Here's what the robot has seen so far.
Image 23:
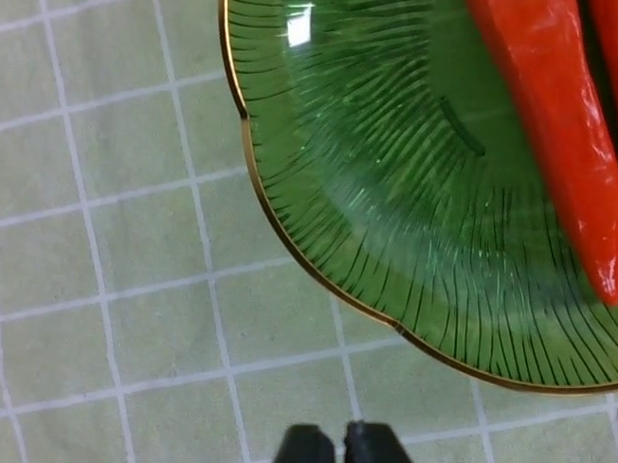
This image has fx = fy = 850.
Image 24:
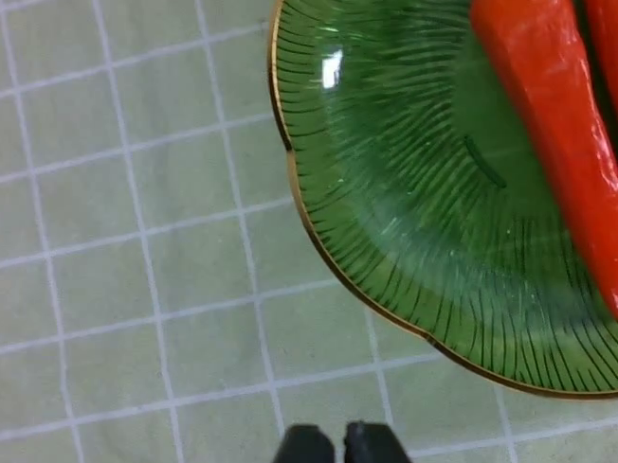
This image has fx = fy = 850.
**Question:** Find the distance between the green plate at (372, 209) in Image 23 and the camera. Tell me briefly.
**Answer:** Estimated at 324 millimeters.

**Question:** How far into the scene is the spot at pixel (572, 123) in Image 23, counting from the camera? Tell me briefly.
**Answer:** I'd say 293 millimeters.

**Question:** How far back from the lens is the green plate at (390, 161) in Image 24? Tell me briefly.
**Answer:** 367 millimeters, roughly.

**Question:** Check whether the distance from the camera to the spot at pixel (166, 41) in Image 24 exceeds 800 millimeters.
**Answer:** Nope.

